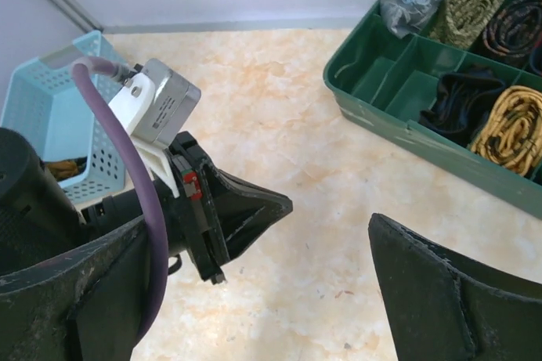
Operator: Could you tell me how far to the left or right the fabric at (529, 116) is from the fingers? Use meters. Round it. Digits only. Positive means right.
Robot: 0.25
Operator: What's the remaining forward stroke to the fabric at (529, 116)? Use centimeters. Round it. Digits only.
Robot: 18
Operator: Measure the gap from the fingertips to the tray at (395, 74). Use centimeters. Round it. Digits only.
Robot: 33
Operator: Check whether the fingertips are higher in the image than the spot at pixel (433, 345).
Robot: yes
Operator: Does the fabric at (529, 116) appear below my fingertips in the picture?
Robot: no
